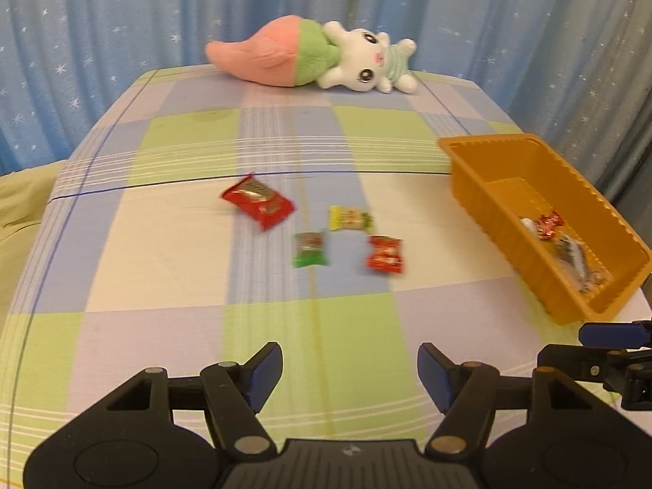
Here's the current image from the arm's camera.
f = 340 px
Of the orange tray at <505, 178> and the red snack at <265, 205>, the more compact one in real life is the red snack.
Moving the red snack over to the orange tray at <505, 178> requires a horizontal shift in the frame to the right.
